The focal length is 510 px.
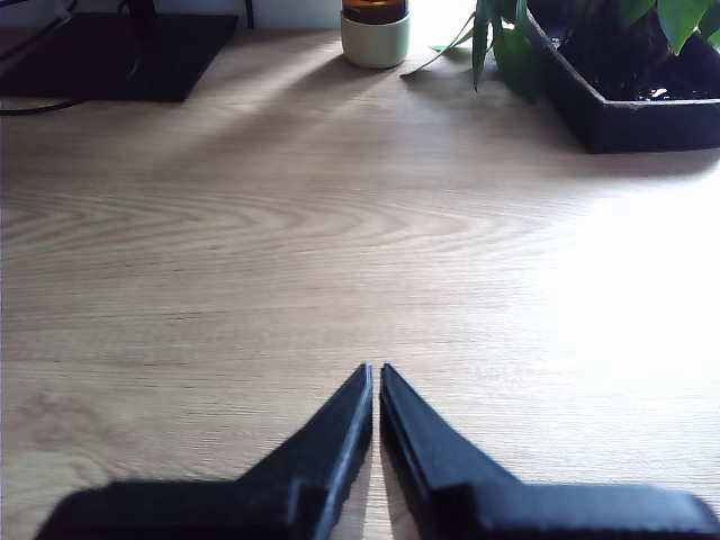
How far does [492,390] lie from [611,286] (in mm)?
101

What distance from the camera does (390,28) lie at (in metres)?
0.447

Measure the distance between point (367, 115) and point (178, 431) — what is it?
260 millimetres

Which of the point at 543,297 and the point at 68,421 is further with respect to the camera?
the point at 543,297

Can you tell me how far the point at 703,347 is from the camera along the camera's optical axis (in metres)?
0.253

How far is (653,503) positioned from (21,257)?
0.998 ft

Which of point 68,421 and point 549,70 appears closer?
point 68,421

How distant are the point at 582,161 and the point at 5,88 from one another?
1.453 feet

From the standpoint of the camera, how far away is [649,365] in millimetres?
244

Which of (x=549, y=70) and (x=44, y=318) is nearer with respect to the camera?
(x=44, y=318)

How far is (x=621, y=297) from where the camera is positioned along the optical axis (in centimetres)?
27.3

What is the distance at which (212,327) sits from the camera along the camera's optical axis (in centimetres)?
24.6

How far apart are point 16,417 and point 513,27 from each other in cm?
43.9

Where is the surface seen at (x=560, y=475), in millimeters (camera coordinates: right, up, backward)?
(78, -82, -207)

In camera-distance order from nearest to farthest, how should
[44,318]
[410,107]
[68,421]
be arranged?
1. [68,421]
2. [44,318]
3. [410,107]

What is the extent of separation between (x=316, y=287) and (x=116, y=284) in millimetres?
101

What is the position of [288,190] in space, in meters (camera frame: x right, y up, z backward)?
(-0.049, 0.051, -0.316)

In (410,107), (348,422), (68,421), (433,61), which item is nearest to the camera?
(348,422)

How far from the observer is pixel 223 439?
21.1 cm

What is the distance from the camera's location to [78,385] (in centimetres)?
22.3

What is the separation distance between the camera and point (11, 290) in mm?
254

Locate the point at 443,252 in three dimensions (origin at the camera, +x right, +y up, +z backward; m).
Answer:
(0.043, 0.012, -0.288)

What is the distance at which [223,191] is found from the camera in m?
0.312
